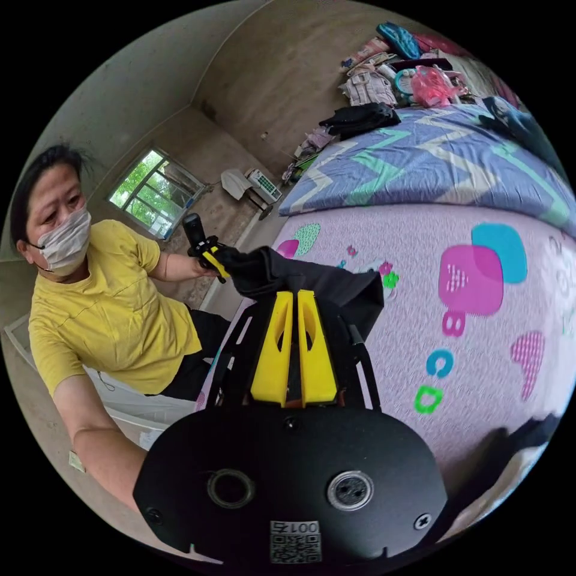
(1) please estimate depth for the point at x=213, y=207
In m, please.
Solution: Roughly 2.554m.
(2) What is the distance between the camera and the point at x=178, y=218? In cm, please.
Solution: Roughly 224.7cm.
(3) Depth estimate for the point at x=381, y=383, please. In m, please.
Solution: That's 0.229m.
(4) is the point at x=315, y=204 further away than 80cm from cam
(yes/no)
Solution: No.
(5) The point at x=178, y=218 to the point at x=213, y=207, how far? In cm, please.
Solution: They're about 62.9cm apart.
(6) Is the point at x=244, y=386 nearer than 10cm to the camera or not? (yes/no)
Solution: Yes.
